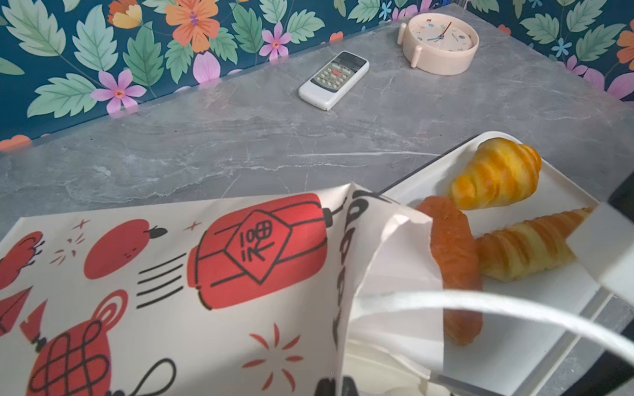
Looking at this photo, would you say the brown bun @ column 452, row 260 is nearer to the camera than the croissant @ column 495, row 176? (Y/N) Y
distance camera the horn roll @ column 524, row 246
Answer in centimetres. That's 30.6 cm.
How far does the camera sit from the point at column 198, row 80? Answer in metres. It's roughly 0.518 m from the lens.
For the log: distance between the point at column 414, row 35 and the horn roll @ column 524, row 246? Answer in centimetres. The distance is about 38.6 cm.
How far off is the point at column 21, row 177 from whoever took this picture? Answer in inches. Its depth is about 15.0 in.
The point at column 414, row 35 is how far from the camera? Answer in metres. Looks like 0.544 m.
